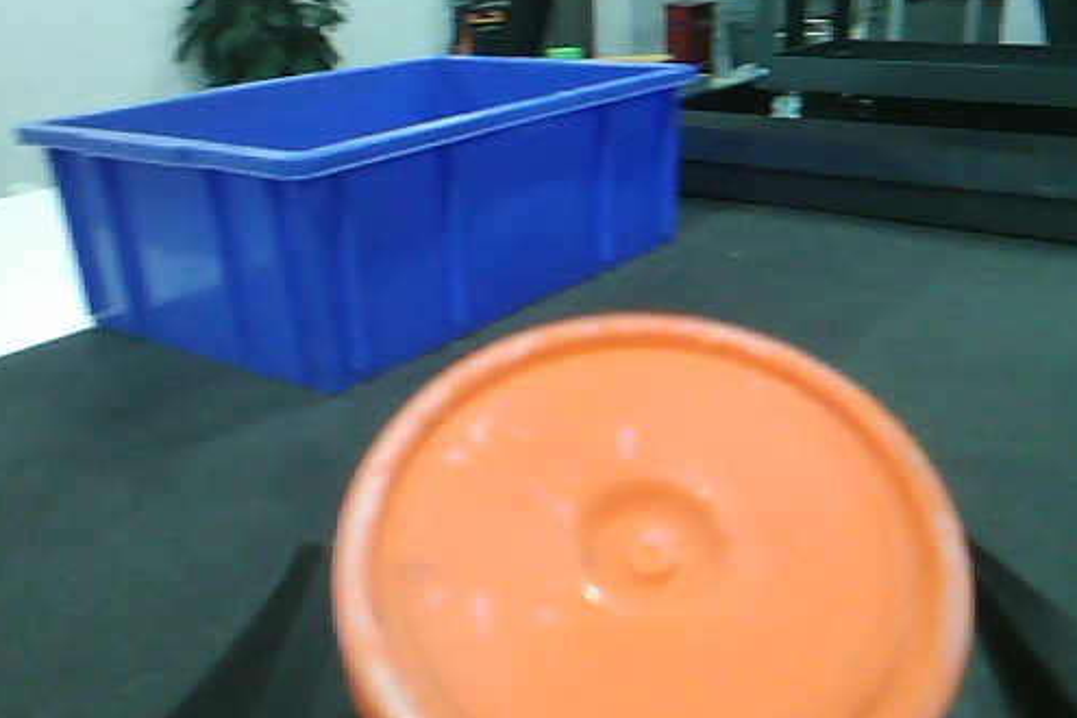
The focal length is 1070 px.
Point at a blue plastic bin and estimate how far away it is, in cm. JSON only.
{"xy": [307, 229], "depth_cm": 69.3}
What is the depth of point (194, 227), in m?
0.74
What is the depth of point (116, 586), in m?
0.54
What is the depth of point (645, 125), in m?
0.97
